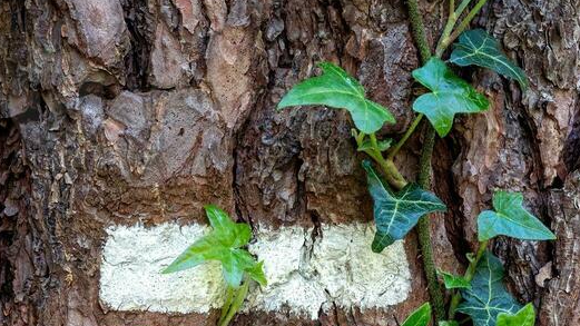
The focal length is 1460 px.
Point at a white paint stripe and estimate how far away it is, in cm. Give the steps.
Pixel: (281, 255)
Endpoints: (100, 270), (410, 273)
Size in pixels = √((410 - 100)² + (273 - 270)²) = 310 px
True size ≈ 10.1 cm
Distance = focal length · true size / size in pixels = 1460 · 10.1 / 310 = 47.6 cm
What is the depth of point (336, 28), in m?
0.470
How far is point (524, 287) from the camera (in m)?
0.474
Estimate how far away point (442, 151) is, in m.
0.477
